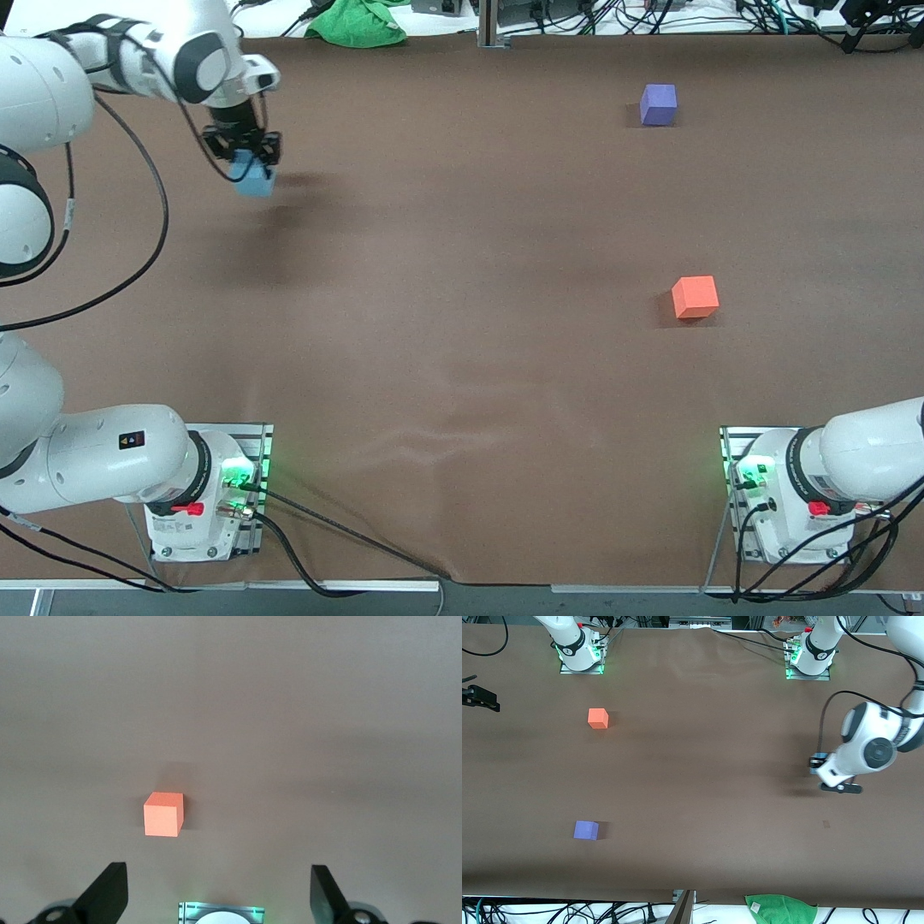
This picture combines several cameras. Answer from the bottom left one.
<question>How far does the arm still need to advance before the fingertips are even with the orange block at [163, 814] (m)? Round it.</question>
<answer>0.40 m</answer>
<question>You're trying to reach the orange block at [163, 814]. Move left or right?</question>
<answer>left</answer>
